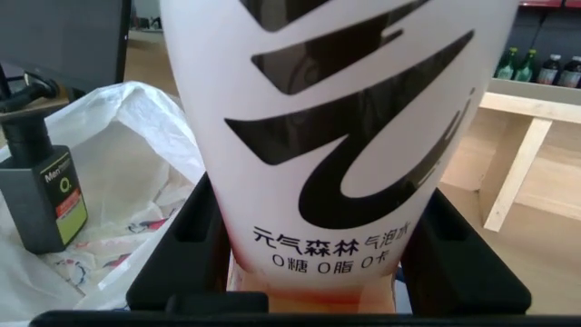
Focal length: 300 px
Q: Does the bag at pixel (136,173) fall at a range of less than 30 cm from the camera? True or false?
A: false
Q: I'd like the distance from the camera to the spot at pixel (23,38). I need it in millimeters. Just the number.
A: 561
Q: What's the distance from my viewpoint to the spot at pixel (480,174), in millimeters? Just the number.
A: 450
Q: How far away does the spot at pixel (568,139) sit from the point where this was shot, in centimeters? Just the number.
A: 38.2
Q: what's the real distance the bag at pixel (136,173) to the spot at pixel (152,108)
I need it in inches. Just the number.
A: 3.9
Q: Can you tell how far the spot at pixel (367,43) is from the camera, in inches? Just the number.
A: 1.7
